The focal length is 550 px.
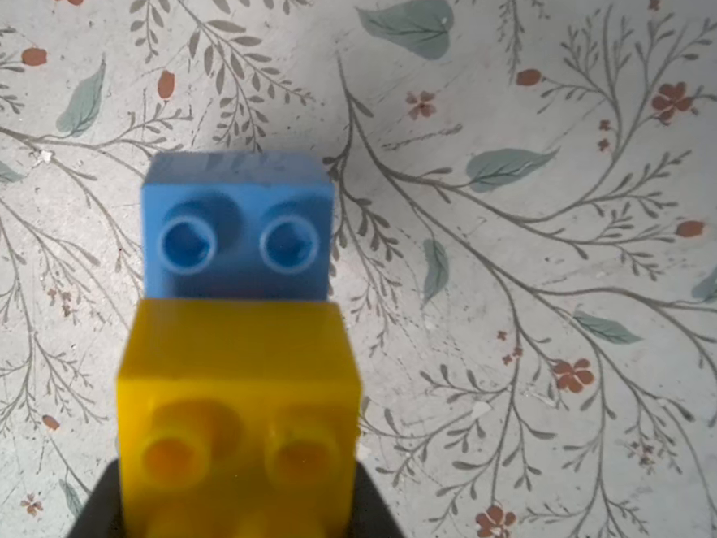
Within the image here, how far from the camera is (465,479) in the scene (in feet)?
0.89

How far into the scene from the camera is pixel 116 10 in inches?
6.68

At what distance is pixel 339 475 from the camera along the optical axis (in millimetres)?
79

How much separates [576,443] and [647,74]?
0.15 metres

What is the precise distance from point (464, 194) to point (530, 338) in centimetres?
6.5

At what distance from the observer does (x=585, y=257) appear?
0.24m

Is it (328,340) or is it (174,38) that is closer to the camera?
(328,340)

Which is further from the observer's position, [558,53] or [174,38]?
[558,53]

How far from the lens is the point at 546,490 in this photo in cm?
28.0

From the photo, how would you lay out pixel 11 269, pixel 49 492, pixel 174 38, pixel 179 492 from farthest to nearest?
pixel 49 492 > pixel 11 269 > pixel 174 38 > pixel 179 492

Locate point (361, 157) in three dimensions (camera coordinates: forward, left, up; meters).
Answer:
(0.206, 0.000, 0.040)

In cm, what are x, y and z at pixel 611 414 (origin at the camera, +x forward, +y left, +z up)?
(26.8, -10.1, -5.4)

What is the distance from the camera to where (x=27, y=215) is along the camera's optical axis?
0.19 m

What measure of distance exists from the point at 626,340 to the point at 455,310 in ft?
0.23

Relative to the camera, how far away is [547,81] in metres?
0.21

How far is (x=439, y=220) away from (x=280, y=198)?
0.14 m

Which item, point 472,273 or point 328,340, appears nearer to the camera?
point 328,340

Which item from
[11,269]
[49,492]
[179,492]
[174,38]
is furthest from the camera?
[49,492]

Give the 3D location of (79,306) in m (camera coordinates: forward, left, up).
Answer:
(0.212, 0.115, -0.015)

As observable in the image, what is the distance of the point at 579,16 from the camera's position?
19.9 centimetres

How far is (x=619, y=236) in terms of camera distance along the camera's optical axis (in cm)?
23.5

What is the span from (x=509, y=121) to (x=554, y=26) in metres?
0.03

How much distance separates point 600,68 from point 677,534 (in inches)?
7.96
